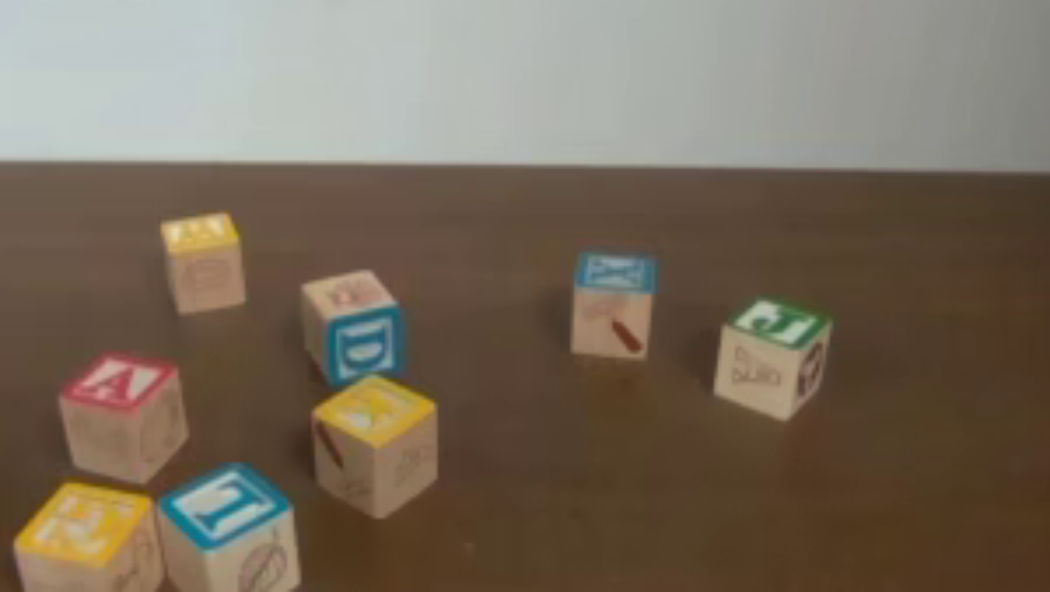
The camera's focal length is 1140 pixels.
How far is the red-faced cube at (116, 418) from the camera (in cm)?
39.3
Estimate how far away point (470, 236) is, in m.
0.555
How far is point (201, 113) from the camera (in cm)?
63.2
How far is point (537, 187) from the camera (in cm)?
60.3
